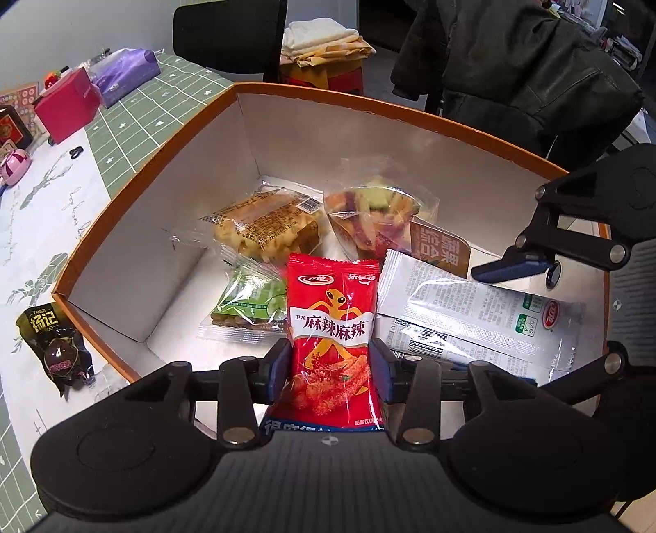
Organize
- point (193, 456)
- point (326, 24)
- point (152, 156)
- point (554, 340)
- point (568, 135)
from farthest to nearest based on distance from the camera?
point (326, 24), point (568, 135), point (152, 156), point (554, 340), point (193, 456)

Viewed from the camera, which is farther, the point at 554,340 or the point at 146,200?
the point at 146,200

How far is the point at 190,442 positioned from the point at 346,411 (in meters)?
0.086

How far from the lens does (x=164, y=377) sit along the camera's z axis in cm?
8.4

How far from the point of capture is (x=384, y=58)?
1.845 metres

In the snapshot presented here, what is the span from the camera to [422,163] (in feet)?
0.667

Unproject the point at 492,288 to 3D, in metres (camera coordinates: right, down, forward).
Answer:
(0.096, 0.008, 0.162)

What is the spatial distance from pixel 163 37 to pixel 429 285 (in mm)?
1023

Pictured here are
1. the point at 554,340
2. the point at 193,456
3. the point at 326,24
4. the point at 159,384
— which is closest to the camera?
the point at 193,456

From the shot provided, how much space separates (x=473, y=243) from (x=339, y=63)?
2.707 ft

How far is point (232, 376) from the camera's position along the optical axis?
9.1cm

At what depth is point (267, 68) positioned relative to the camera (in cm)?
51.2

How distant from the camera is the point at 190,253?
0.242m

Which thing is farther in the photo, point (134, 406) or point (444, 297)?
point (444, 297)

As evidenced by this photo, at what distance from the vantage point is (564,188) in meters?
0.105

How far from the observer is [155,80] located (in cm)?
48.0

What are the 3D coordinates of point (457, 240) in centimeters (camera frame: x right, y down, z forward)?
(7.0, -1.9, 15.8)

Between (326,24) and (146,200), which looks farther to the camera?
(326,24)

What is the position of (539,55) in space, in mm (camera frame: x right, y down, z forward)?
(372, -388, 336)

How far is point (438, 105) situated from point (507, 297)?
0.664m

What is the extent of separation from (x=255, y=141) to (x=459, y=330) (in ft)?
0.753

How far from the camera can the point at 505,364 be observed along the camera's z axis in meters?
0.146

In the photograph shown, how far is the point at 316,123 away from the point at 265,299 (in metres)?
0.136
